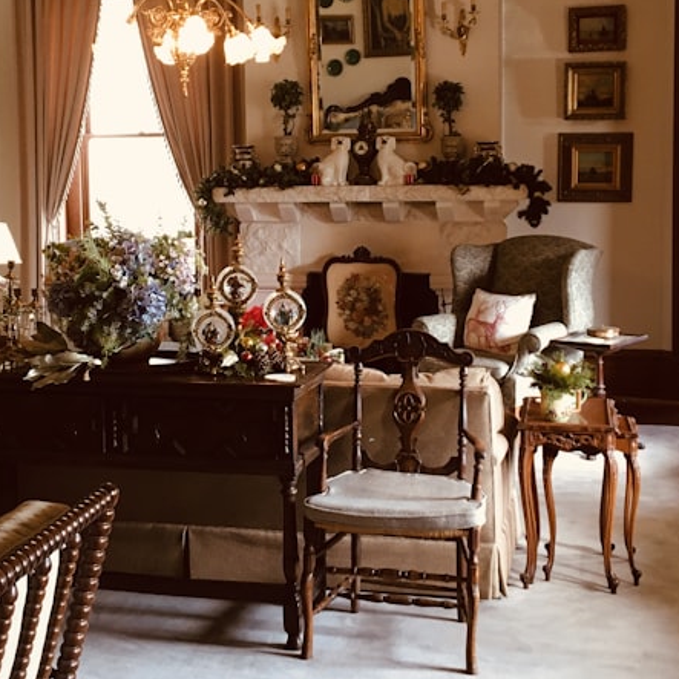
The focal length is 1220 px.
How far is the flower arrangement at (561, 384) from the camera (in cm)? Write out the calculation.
Edge pixels: (557, 345), (557, 421)
True size ≈ 28.8 cm
Apparent size = 421 - 345 = 76 px
Distance from the camera = focal length · true size / apparent size = 1220 · 28.8 / 76 = 462.3 cm
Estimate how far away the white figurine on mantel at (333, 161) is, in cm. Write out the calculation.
Edge pixels: (335, 137), (331, 187)
True size ≈ 33.2 cm
Apparent size = √((335 - 331)² + (187 - 137)²) = 50 px
Distance from the camera = focal length · true size / apparent size = 1220 · 33.2 / 50 = 810.1 cm
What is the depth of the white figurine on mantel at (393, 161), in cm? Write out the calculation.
Edge pixels: (392, 136), (392, 186)
True size ≈ 32.8 cm
Apparent size = 186 - 136 = 50 px
Distance from the camera = focal length · true size / apparent size = 1220 · 32.8 / 50 = 800.3 cm
